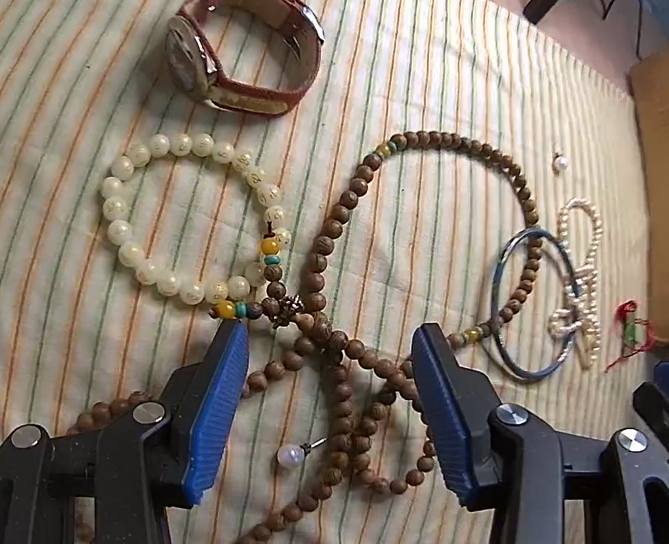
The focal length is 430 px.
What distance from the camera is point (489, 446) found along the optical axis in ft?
0.233

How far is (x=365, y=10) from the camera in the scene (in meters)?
0.174

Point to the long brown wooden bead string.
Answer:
(326, 230)

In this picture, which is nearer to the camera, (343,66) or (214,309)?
(214,309)

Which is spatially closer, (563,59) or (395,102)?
(395,102)

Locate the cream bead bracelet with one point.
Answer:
(146, 265)

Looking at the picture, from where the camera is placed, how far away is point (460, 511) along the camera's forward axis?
159 millimetres

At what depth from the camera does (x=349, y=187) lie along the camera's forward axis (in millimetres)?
154

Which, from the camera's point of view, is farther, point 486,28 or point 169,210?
point 486,28

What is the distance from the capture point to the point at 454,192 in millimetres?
177

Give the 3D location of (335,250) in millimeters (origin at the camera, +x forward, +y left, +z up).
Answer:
(151, -1, 8)

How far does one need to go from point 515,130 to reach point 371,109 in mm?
89

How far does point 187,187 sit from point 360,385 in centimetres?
9.0

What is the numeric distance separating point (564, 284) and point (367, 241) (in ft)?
0.390

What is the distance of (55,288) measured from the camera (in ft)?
0.364

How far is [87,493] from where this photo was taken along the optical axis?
0.214ft

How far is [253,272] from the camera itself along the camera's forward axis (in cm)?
13.8

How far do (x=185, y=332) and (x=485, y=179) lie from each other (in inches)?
5.71

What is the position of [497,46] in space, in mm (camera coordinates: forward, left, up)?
(210, -96, 129)
